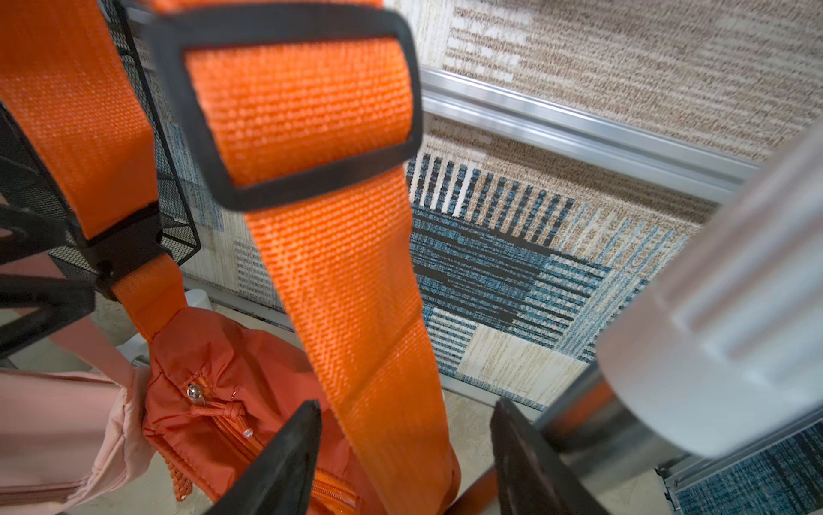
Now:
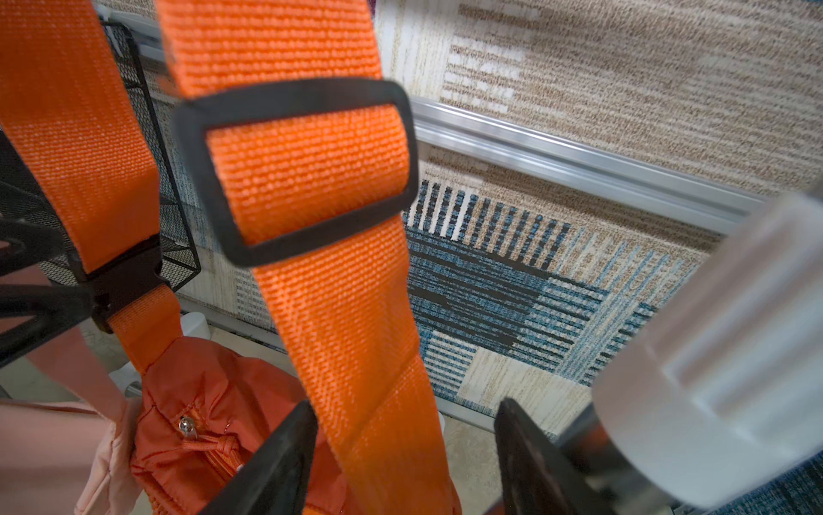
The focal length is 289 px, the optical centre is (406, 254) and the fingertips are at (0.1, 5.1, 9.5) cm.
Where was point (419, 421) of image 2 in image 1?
[421, 386]
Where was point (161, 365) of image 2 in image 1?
[167, 333]
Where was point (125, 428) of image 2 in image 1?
[135, 394]
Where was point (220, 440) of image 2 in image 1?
[227, 407]
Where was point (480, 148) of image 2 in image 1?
[484, 118]
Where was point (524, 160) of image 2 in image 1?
[529, 131]
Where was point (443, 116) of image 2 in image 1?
[447, 83]
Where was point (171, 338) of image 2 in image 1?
[176, 308]
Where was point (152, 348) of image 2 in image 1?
[158, 317]
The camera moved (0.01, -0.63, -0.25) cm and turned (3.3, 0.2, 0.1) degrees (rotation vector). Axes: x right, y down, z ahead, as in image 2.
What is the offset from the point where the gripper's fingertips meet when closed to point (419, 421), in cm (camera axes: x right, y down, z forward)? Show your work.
Same point in image 1: (421, 386)
Lens distortion: small, but non-square pixels can throw off triangulation
Depth by eye: about 10.3 cm
Right of the camera: about 0.5 cm
Down from the camera: about 5.5 cm
From the fingertips = (right, down, depth) - fingertips = (0.5, 5.5, 10.3) - (0.1, 5.1, 9.5) = (0.4, 0.4, 0.8) cm
Between the fingers? yes
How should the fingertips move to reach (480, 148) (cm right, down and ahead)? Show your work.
Same point in image 1: (484, 118)
Lens distortion: small, but non-square pixels can throw off triangulation
Depth by eye: about 24.6 cm
Right of the camera: about 6.3 cm
Down from the camera: about -8.5 cm
From the fingertips = (right, down, depth) - fingertips = (6.3, -8.5, 24.6) - (0.1, 5.1, 9.5) = (6.2, -13.6, 15.1) cm
Between the fingers? no
